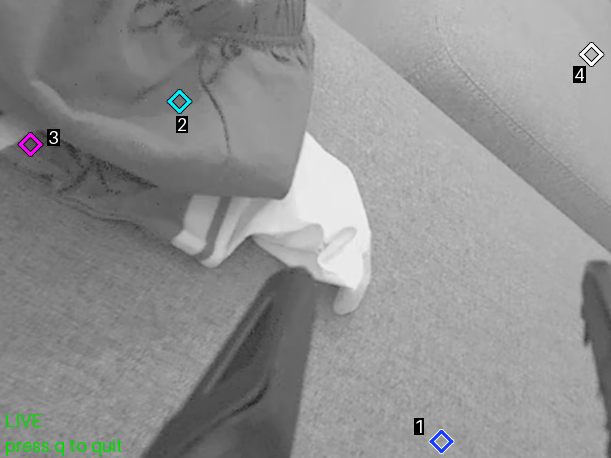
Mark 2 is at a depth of 0.21 meters.
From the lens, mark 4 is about 0.92 meters away.
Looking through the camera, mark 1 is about 0.26 meters away.
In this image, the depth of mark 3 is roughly 0.22 meters.
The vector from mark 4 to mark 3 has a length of 0.88 meters.
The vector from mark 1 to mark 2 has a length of 0.15 meters.
